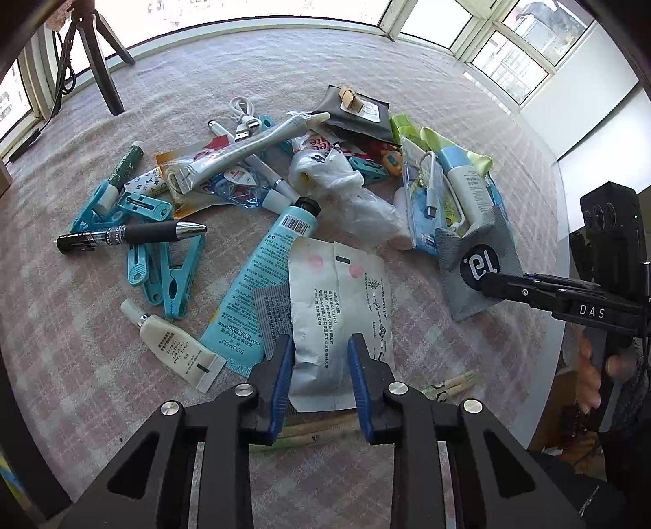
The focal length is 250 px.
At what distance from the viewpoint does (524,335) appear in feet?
0.659

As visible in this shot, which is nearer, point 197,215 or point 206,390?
point 206,390

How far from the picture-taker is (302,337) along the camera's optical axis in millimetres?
118

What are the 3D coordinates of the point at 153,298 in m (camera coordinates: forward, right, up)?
(0.126, -0.102, -0.013)

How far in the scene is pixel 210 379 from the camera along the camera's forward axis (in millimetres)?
121

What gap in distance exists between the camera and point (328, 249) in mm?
142

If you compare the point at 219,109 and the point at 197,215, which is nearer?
the point at 197,215

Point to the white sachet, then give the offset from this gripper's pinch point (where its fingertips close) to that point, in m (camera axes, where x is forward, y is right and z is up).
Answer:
[341,309], offset (-0.001, 0.011, 0.017)

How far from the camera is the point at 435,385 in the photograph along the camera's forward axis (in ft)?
0.501

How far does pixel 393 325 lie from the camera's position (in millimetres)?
164

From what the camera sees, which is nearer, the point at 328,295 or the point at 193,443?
the point at 193,443

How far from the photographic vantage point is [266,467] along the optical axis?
11.1cm

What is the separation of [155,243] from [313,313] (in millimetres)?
105

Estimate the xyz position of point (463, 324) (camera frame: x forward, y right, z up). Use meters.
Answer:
(0.181, 0.118, -0.041)

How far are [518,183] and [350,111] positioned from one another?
363 millimetres

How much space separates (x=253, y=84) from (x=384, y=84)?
21.4cm

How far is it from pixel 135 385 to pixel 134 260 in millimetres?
74

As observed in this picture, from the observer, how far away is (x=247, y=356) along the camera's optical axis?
130 millimetres
